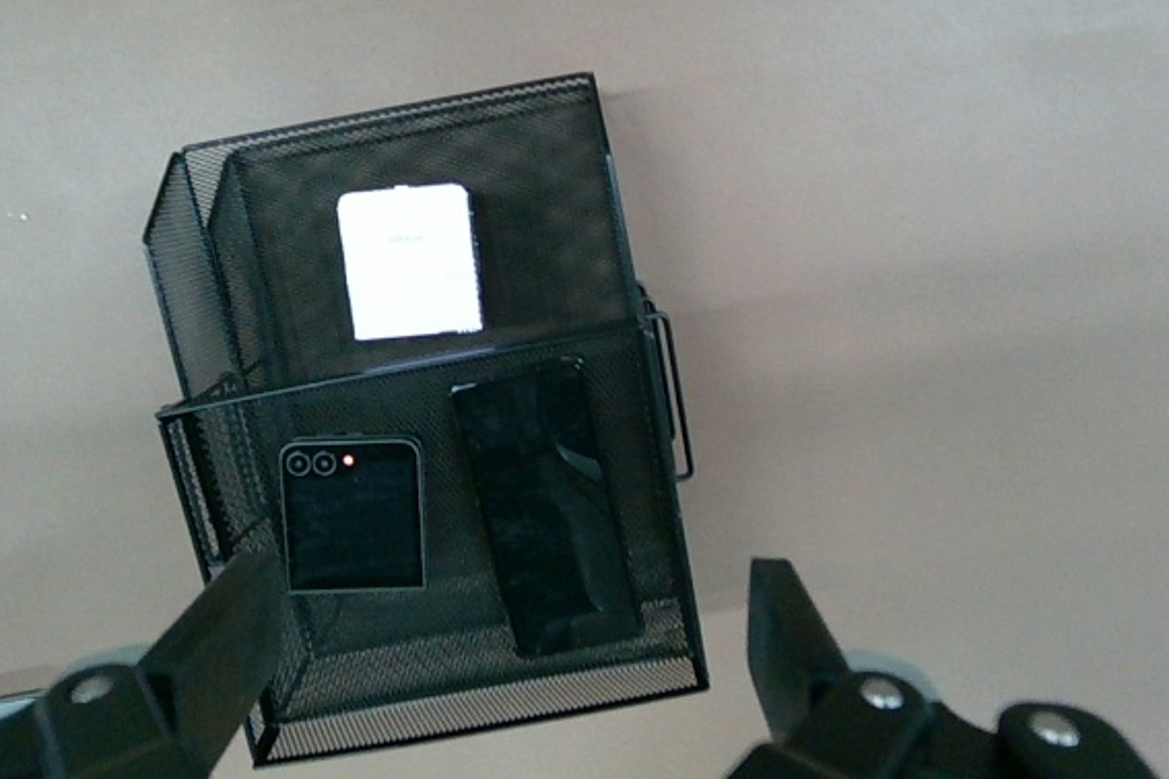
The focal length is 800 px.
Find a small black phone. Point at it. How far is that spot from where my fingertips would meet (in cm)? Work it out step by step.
Where the fingertips would meet: at (521, 577), depth ≈ 16.4 cm
Small black phone: at (351, 491), depth ≈ 41.0 cm
Forward = object depth − fingertip depth = 41.0 − 16.4 = 24.6 cm
Right of the fingertips ≈ -10.4 cm
Down from the fingertips ≈ 4.5 cm
Total distance = √(forward² + right² + down²) = √(24.6² + (-10.4)² + 4.5²) = 27.1 cm
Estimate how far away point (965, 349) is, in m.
0.54
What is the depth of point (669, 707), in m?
0.58
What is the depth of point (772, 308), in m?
0.54
